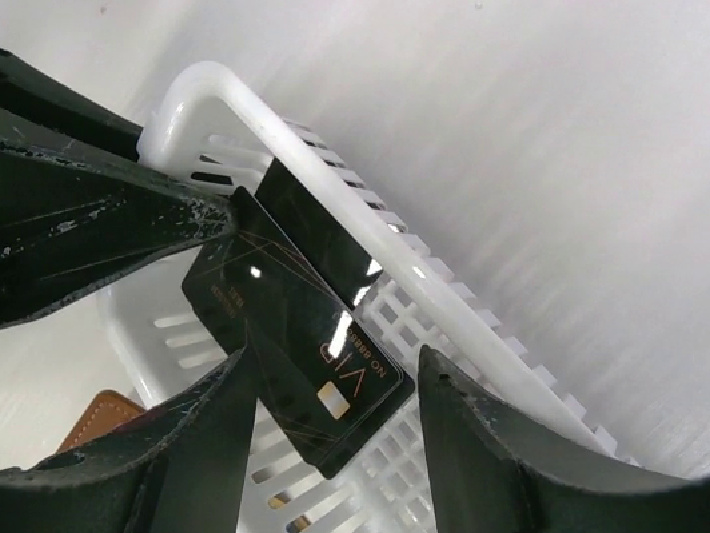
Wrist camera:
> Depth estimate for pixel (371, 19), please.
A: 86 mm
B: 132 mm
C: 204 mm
C
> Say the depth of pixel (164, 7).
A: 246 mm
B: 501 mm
A
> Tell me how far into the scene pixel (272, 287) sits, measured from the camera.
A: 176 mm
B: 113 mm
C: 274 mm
A
